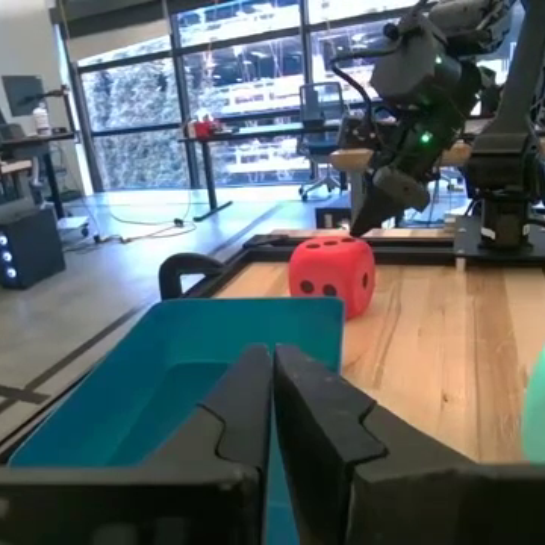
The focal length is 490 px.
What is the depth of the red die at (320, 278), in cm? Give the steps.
True size ≈ 10.1 cm
Endpoints: (289, 278), (374, 278)
Apparent size = 374 - 289 = 85 px
Depth = focal length × true size / apparent size = 490 × 10.1 / 85 = 58.2 cm
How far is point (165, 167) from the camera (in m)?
5.255
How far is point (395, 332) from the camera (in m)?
0.514
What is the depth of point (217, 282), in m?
0.687
